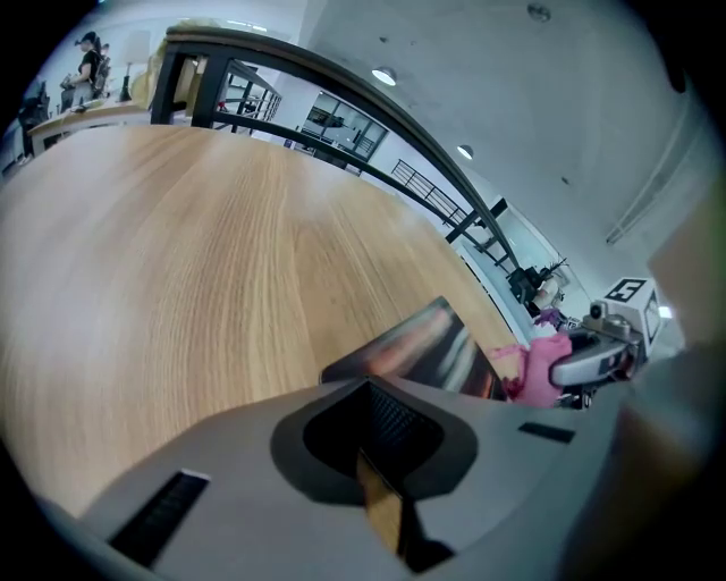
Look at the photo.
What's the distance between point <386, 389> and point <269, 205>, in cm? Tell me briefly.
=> 21 cm
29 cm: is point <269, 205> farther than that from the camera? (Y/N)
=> N
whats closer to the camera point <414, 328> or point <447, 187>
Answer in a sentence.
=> It looks like point <414, 328> is nearer.
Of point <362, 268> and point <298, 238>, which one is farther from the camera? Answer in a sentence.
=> It's point <362, 268>.
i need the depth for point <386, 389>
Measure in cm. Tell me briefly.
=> Roughly 9 cm from the viewpoint.
